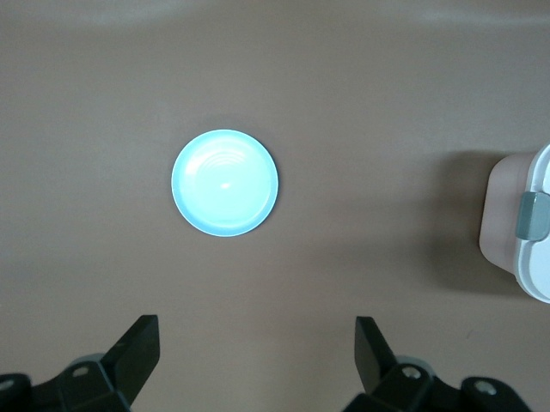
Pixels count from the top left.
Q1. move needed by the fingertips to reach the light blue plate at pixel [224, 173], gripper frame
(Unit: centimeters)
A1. Left: 8.4 cm, then up: 8.8 cm, then forward: 43.2 cm.

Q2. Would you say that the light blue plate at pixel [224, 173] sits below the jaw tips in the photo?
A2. No.

